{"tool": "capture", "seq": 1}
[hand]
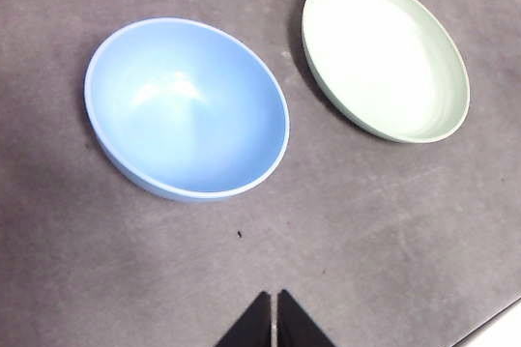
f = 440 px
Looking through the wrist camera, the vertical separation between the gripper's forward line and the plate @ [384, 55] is 5.0 centimeters up.
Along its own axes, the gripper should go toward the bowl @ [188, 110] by 6.9 centimeters left and 1.6 centimeters up.
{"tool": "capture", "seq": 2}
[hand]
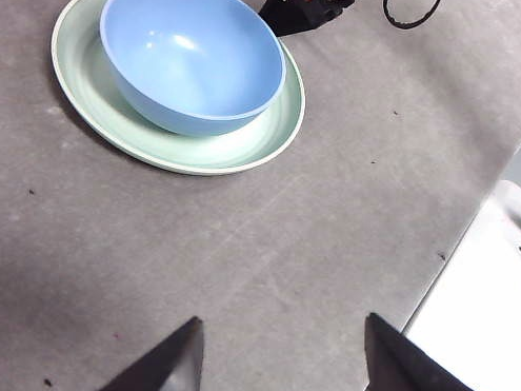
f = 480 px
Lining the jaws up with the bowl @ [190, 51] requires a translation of 8.4 centimeters left and 5.8 centimeters up.
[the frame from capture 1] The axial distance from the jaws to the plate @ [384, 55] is 39.2 centimeters.
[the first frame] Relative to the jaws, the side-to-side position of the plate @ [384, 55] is 11.6 centimeters right.
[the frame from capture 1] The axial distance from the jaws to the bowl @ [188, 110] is 23.9 centimeters.
